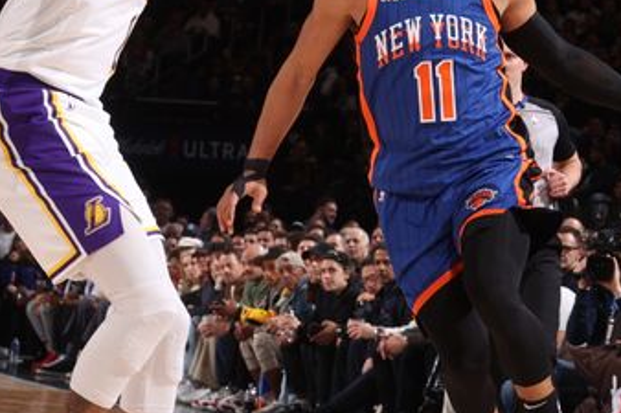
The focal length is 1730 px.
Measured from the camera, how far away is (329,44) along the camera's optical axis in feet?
16.9

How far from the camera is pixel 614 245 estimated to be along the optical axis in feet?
32.3

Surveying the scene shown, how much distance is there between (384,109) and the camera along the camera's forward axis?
5.08 metres

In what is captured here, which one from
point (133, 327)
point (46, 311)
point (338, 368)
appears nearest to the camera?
point (133, 327)

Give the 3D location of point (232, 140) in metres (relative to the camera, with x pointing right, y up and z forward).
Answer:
(-0.98, 0.84, 22.03)

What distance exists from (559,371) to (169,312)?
5145mm

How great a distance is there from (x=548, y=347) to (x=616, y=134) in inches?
531

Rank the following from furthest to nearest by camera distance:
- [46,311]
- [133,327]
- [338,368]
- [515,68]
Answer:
1. [46,311]
2. [338,368]
3. [515,68]
4. [133,327]

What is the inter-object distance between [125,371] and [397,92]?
3.88 feet

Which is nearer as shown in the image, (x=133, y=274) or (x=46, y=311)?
(x=133, y=274)

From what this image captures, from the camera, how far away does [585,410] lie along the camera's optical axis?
355 inches

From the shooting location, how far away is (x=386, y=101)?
16.6ft

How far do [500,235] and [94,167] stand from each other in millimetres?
1155

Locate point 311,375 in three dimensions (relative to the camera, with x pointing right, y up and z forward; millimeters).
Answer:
(9, -1146, 11789)

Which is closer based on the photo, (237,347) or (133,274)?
(133,274)

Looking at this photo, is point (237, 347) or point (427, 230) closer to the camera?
point (427, 230)

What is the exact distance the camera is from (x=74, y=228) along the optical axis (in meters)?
4.47

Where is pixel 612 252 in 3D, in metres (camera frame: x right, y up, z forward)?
(1.72, -0.26, 9.74)

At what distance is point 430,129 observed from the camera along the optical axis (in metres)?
5.00

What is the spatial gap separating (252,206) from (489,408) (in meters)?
0.97

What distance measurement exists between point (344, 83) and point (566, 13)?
10.1 ft

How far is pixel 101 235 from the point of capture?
446 centimetres

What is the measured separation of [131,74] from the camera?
23.6 metres
